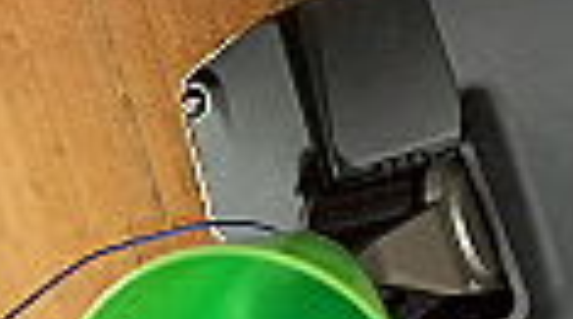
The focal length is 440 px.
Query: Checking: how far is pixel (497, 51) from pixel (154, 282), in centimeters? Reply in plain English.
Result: Pixel (154, 282) lies at a distance from pixel (497, 51) of about 37.0 cm.
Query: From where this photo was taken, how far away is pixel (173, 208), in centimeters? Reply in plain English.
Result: The depth of pixel (173, 208) is 121.6 cm.
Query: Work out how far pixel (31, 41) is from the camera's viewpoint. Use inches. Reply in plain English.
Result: Pixel (31, 41) sits 58.0 in from the camera.
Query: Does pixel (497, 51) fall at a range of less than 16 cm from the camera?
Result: No.
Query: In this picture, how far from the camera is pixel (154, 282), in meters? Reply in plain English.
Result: Pixel (154, 282) lies at roughly 0.144 m from the camera.
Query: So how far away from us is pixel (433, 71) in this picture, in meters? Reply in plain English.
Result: Pixel (433, 71) has a depth from the camera of 0.461 m.
